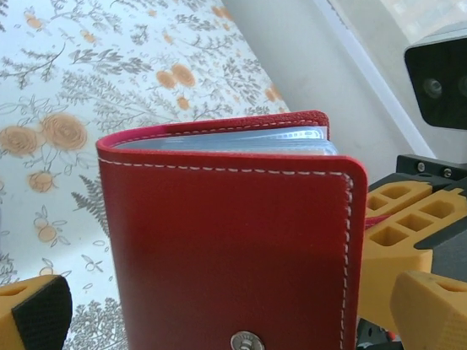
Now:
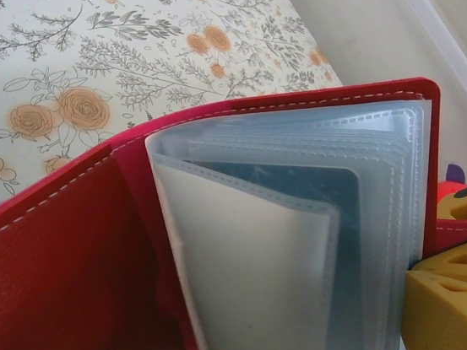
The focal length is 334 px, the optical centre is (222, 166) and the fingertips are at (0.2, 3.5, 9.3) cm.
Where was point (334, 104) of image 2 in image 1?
[256, 128]
